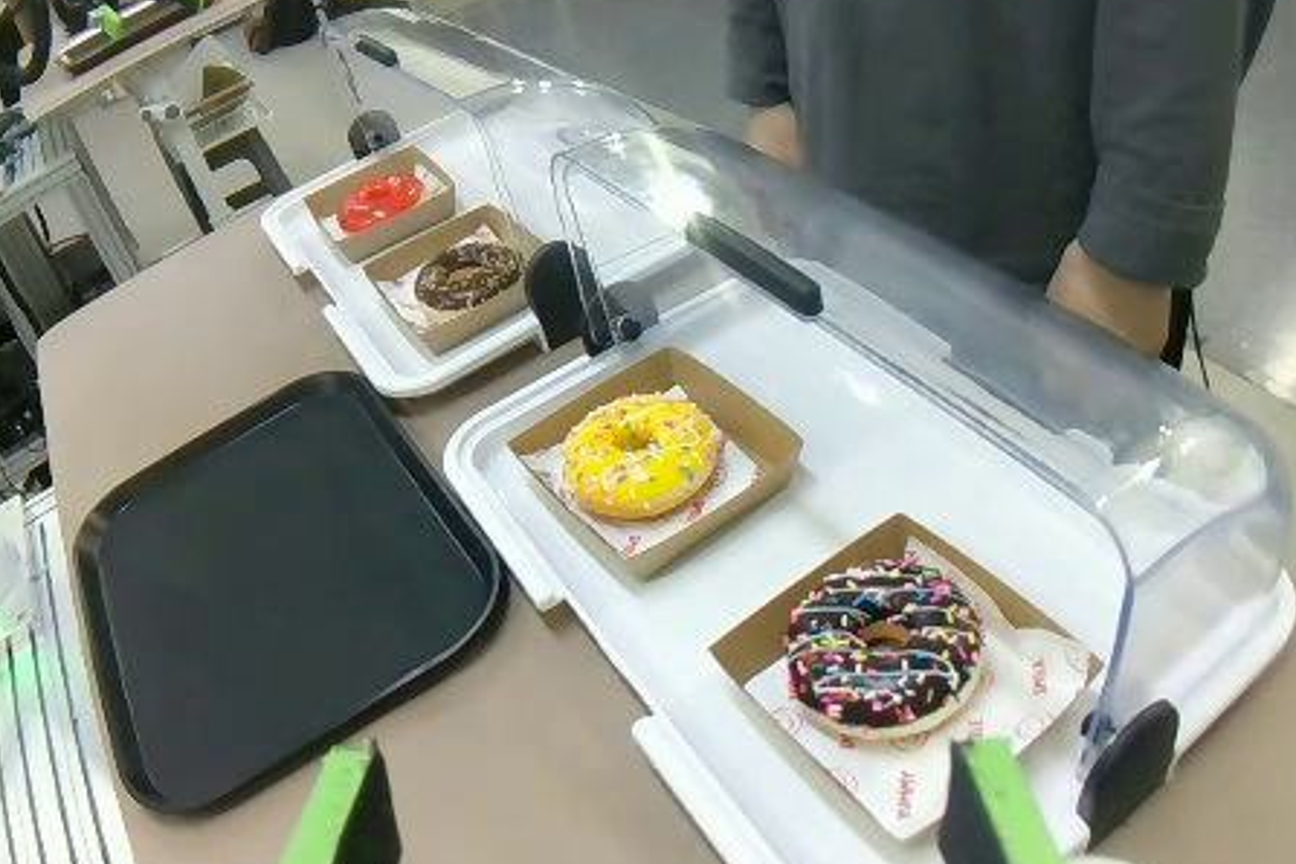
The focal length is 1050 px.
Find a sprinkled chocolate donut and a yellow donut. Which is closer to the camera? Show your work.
Sprinkled chocolate donut: pixel (888, 636), depth ≈ 45.9 cm
Yellow donut: pixel (642, 450), depth ≈ 60.5 cm
Depths: 45.9 < 60.5
Answer: sprinkled chocolate donut
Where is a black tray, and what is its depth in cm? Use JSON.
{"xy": [288, 566], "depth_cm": 65.4}
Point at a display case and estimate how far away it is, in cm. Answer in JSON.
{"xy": [726, 233], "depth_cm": 45.4}
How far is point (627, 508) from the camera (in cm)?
58.0
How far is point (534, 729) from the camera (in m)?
0.519
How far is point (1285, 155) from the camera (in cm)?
210.1
